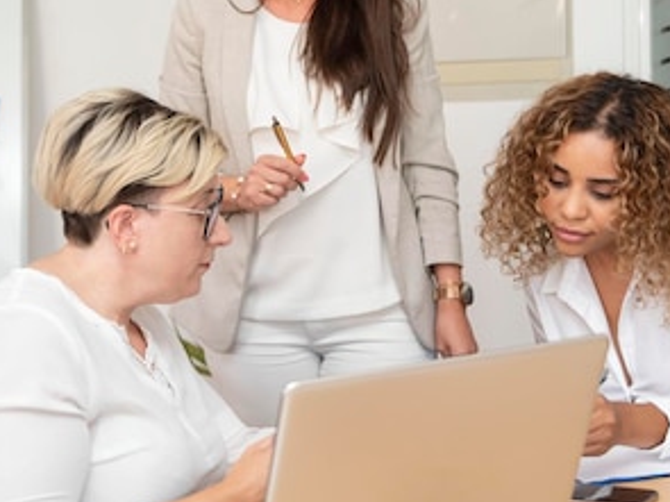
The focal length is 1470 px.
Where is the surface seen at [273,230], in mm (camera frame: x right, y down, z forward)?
(-97, -32, 2322)

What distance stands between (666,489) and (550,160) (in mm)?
609

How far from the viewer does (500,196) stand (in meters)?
2.26

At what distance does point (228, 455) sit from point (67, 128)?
1.44ft

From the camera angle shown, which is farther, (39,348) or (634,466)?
(634,466)

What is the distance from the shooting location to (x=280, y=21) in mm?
2343

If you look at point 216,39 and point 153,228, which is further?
point 216,39

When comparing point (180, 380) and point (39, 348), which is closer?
point (39, 348)

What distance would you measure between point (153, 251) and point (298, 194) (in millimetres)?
693

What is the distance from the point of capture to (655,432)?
1.79 meters

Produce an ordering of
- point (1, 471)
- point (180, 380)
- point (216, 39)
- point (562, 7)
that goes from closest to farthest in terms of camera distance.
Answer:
point (1, 471) < point (180, 380) < point (216, 39) < point (562, 7)

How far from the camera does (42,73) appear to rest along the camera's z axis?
398 cm

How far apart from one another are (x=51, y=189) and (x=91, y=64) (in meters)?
2.37

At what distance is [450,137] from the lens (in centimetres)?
352

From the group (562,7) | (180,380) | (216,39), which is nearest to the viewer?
(180,380)

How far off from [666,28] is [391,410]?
231cm

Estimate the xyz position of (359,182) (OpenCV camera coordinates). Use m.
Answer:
(0.04, -0.11, 2.35)

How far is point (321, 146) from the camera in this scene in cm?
232

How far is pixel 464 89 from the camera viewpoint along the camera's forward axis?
3489 mm

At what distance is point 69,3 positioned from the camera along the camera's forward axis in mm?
3952

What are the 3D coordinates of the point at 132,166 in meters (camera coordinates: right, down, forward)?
(-0.22, -0.09, 1.61)

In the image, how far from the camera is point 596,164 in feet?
6.85

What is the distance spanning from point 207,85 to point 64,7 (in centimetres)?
176
